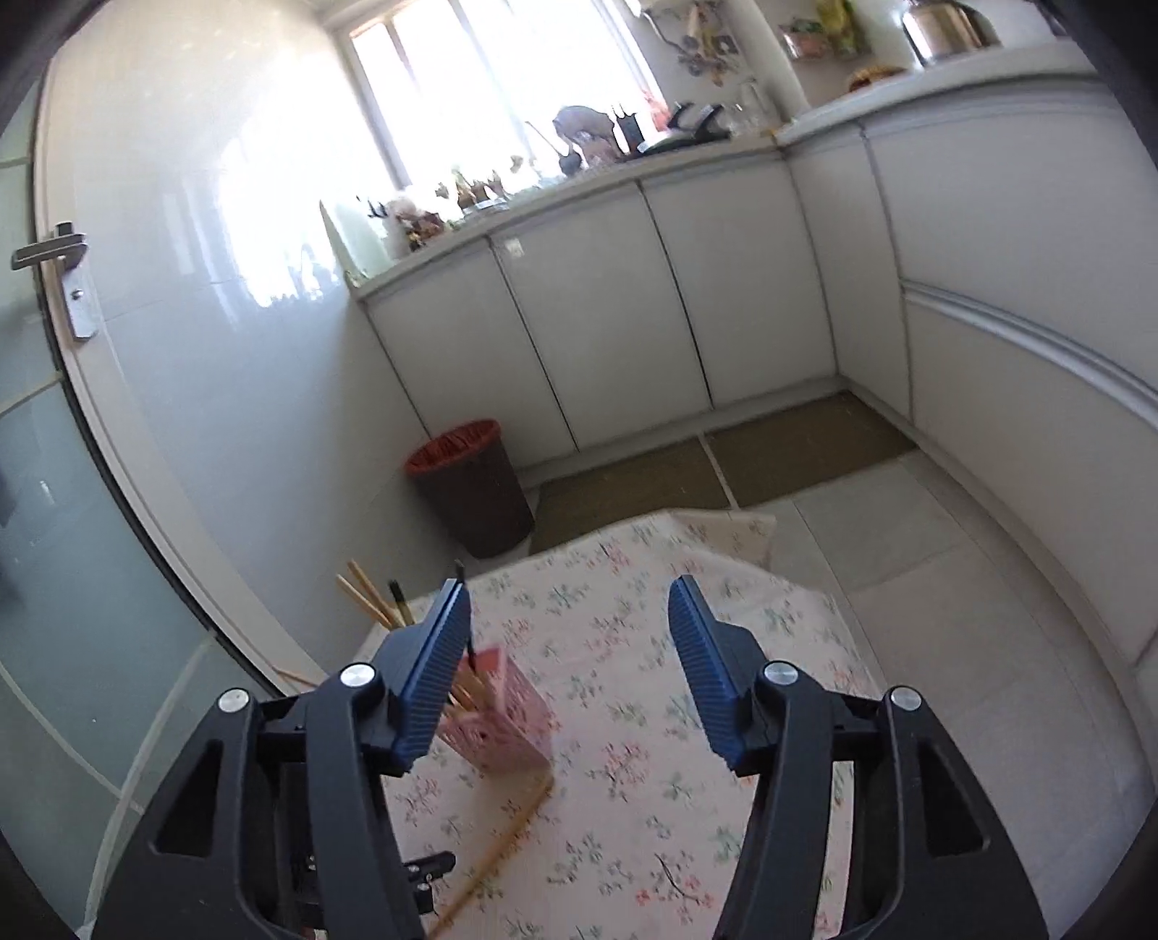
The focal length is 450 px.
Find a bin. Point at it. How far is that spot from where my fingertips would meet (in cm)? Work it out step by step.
Where the fingertips would meet: at (575, 601), depth ≈ 12.9 cm
Bin: at (471, 492), depth ≈ 103.6 cm
Forward = object depth - fingertip depth = 103.6 - 12.9 = 90.7 cm
Right of the fingertips ≈ -23.6 cm
Down from the fingertips ≈ -0.2 cm
Distance = sqrt(forward^2 + right^2 + down^2) = sqrt(90.7^2 + (-23.6)^2 + (-0.2)^2) = 93.7 cm
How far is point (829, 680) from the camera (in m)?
0.296
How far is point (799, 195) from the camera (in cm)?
85.8
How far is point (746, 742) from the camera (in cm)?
6.3
